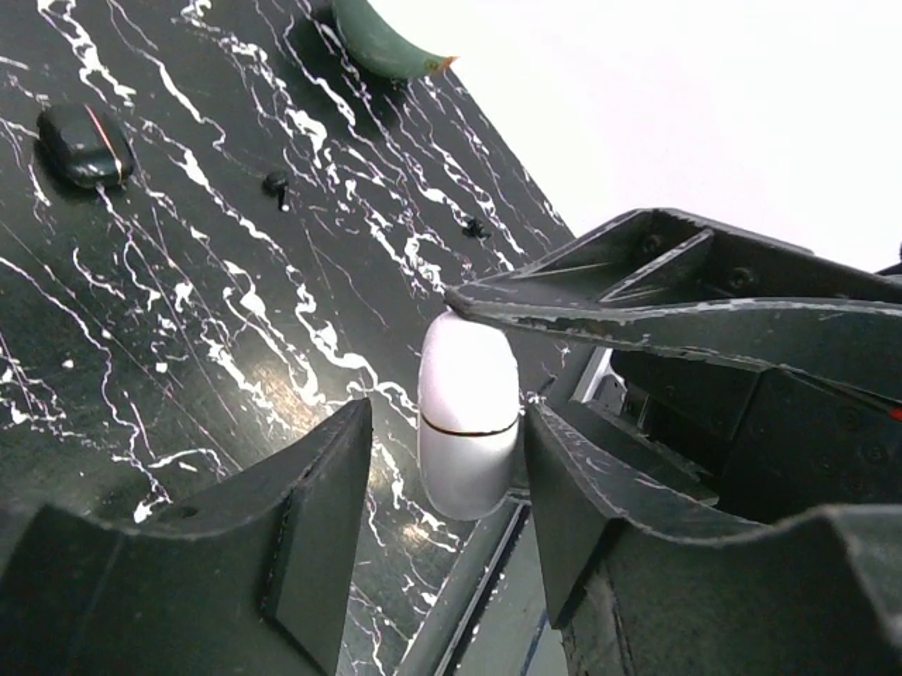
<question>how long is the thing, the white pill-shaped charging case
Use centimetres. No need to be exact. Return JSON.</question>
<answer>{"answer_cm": 5}</answer>
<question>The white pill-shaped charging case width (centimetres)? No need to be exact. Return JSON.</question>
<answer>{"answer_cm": 2}</answer>
